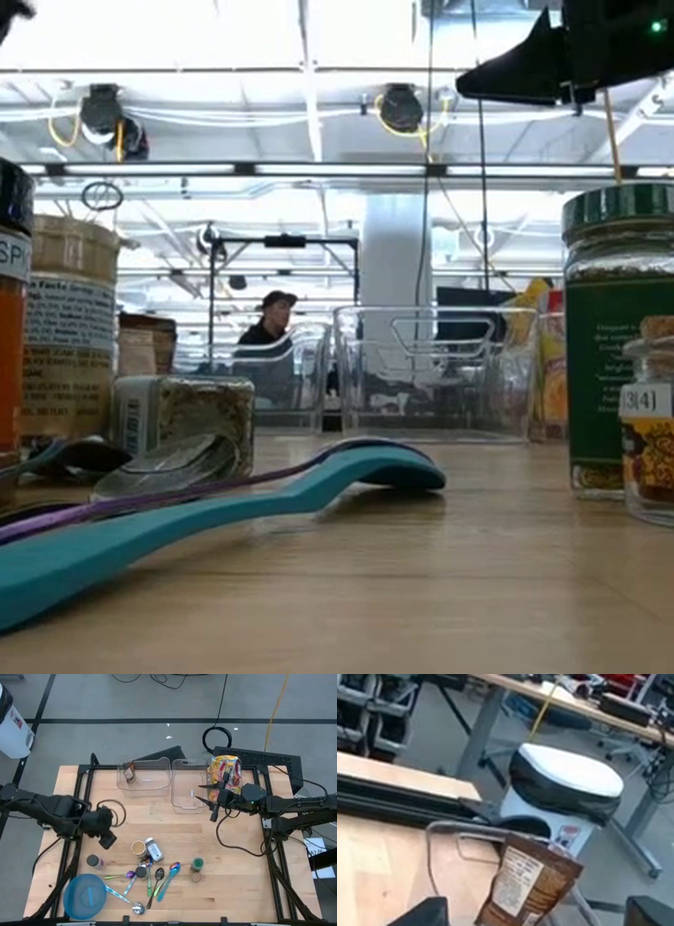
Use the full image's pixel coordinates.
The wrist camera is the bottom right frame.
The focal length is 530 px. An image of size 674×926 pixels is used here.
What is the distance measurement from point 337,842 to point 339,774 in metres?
0.138

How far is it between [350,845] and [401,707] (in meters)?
1.708

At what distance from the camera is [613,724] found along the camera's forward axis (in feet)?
8.182

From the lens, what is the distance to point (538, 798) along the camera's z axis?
6.401 ft

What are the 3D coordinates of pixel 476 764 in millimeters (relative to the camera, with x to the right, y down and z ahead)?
(-157, -185, 2771)

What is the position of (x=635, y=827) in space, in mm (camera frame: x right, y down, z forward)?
(793, 173, 3259)

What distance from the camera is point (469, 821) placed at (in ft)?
2.368

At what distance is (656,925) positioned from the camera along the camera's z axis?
0.296 feet

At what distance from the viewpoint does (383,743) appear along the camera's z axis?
7.555ft

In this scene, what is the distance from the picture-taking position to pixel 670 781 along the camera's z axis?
3.149 m

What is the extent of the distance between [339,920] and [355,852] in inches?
4.65

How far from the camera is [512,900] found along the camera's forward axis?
1.684ft

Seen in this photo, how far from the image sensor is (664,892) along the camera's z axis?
2.884m

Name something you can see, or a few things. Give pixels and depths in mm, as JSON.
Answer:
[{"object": "small brown pouch", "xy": [521, 897], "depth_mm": 508}]
